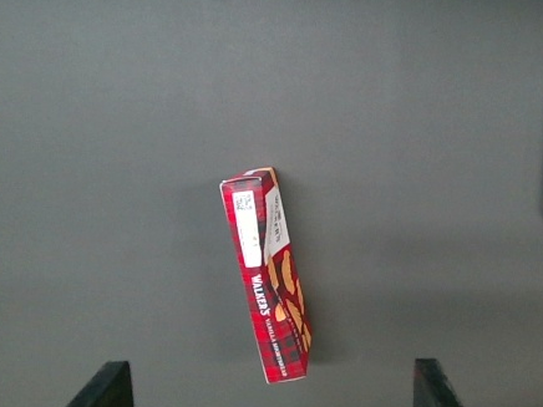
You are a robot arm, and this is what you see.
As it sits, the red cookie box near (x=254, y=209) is 10 cm tall.
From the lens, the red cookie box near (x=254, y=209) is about 46 cm away.
